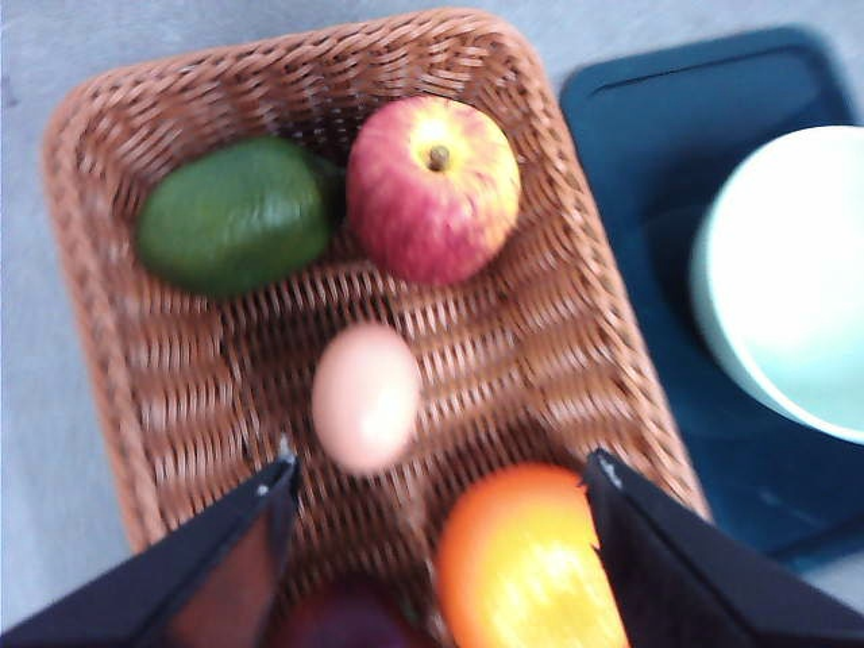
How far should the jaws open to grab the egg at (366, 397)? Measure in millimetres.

43 millimetres

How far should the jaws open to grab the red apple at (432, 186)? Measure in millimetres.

67 millimetres

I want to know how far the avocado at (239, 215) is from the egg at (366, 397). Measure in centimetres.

8.4 centimetres

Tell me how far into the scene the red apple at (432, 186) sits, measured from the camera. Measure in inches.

8.8 inches

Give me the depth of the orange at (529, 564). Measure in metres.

0.217 metres

